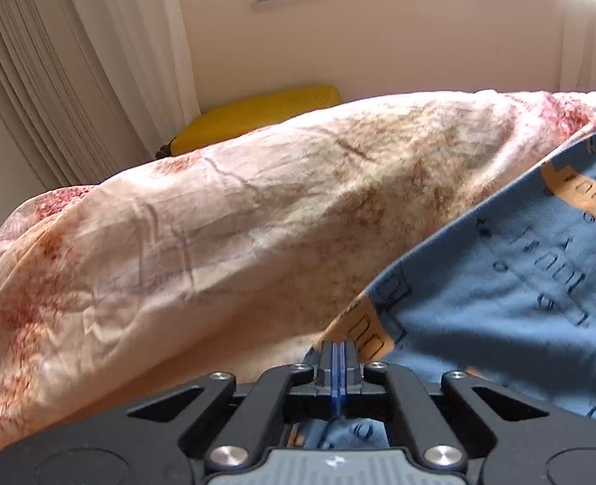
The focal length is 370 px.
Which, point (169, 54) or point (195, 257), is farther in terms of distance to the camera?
point (169, 54)

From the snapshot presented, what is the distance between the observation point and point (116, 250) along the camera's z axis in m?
0.238

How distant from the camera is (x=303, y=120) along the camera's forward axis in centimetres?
28.2

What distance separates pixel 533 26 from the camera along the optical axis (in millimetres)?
1129

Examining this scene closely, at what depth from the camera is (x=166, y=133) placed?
4.740 feet

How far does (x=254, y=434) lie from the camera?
66 mm

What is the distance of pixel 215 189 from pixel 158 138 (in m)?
1.418

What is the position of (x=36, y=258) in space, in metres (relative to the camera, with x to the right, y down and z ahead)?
(-0.220, 0.010, 0.249)

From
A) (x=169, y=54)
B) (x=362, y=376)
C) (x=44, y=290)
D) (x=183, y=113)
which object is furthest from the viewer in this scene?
(x=183, y=113)

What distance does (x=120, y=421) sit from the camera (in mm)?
67

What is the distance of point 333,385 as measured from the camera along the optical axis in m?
0.099

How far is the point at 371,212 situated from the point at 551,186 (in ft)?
0.478

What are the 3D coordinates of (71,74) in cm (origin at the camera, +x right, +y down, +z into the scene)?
(-97.9, -71.3, 121.4)

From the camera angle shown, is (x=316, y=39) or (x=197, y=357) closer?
(x=197, y=357)

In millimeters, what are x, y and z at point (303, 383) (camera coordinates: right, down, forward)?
(1, 40, 100)

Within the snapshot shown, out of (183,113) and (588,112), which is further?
(183,113)

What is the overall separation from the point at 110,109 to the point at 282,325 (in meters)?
1.575

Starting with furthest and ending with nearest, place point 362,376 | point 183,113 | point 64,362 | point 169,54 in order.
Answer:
1. point 183,113
2. point 169,54
3. point 64,362
4. point 362,376

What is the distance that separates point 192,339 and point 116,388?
0.069 metres

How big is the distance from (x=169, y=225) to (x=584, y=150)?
339mm

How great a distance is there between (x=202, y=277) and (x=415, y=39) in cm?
144.5

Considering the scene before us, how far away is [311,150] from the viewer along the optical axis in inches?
10.15

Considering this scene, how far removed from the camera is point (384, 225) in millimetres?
238
